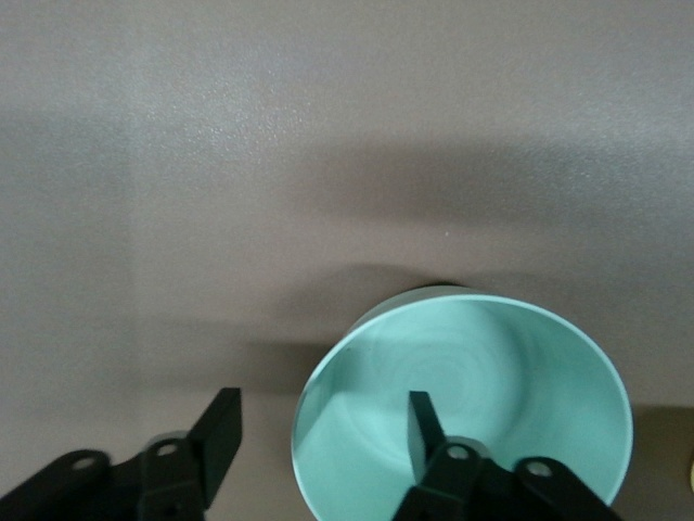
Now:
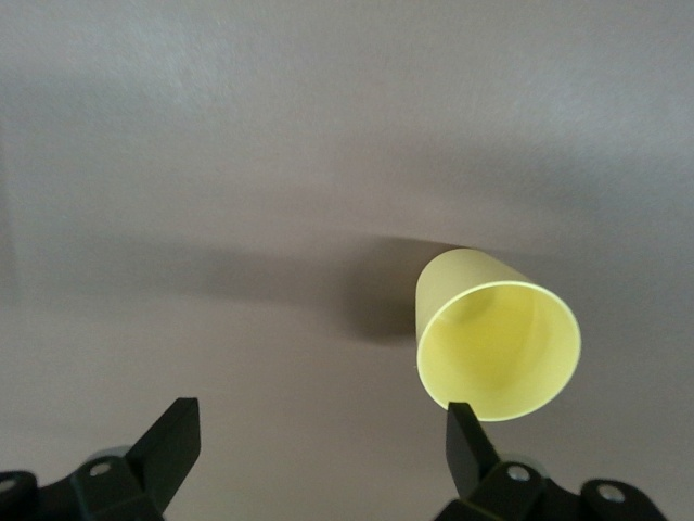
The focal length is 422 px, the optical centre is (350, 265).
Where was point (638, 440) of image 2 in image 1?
out of view
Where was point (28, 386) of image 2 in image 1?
out of view
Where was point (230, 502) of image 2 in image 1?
out of view
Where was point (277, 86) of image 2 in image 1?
[519, 227]
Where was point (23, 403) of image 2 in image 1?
out of view
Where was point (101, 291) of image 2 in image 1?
[257, 493]
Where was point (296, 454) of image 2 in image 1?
out of view
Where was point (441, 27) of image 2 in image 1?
out of view
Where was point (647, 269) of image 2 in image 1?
out of view
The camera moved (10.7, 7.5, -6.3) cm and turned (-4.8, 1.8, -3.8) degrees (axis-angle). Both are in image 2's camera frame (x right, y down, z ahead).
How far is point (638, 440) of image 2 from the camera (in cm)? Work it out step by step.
Same point in image 1: out of view, so can't triangulate
Depth ≈ 31.2 cm
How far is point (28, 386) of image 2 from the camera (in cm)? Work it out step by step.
Same point in image 1: out of view, so can't triangulate
Depth ≈ 30.5 cm
